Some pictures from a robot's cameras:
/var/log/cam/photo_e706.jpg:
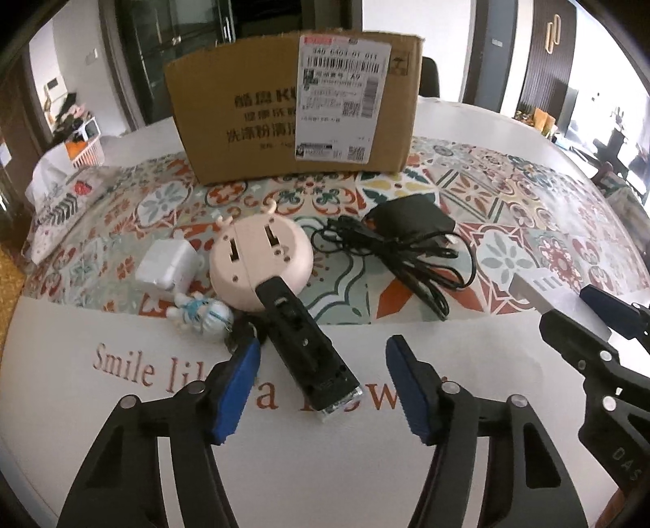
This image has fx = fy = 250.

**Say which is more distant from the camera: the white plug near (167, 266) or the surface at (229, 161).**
the surface at (229, 161)

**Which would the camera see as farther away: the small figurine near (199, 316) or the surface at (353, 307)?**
the surface at (353, 307)

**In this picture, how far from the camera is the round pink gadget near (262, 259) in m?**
about 0.149 m

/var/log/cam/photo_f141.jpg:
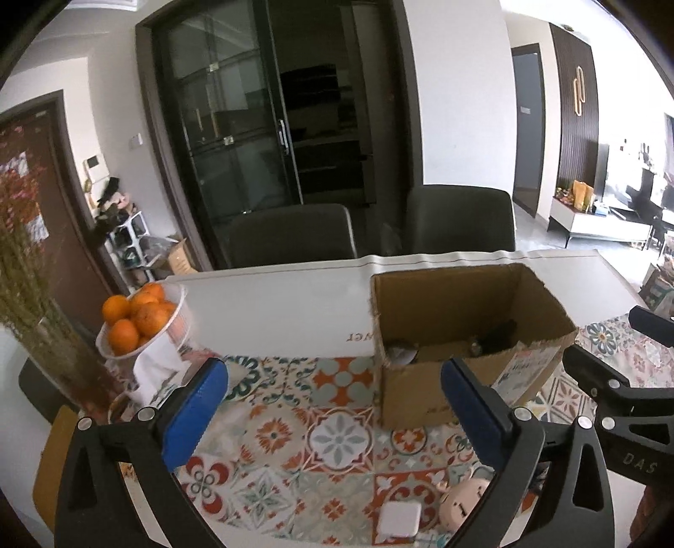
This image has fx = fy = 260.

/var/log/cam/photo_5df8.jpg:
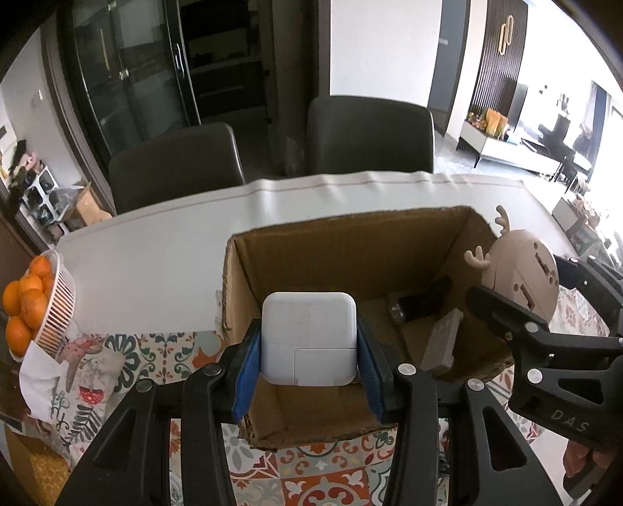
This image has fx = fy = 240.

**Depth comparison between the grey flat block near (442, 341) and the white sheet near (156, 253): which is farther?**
the white sheet

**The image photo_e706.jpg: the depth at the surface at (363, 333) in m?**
about 0.155 m

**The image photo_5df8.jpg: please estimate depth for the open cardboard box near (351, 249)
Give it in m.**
about 0.210 m

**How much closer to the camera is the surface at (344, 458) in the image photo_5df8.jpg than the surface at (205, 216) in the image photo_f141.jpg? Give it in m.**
1.400 m

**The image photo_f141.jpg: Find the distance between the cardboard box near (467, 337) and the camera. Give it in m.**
about 0.384 m

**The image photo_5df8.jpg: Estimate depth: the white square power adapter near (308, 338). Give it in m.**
about 0.101 m

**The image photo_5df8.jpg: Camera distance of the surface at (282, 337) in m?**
about 0.102 m

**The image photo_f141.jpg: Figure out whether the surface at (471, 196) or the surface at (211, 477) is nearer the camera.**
the surface at (211, 477)

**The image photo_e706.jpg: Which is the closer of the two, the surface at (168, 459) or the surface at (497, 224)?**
the surface at (168, 459)

